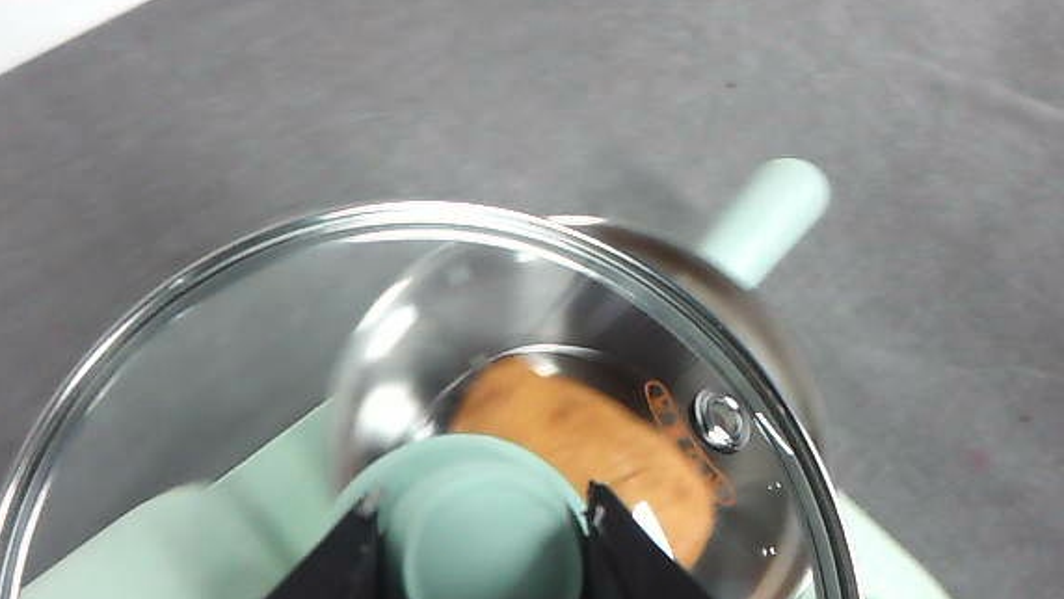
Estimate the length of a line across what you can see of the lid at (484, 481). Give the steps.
Actual size ≈ 15.2 cm
Endpoints: (12, 476), (831, 485)
Size in the image = sqrt((831 - 12)^2 + (485 - 476)^2) = 819 px
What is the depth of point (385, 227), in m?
0.182
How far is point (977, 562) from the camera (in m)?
0.392
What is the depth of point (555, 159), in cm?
49.3
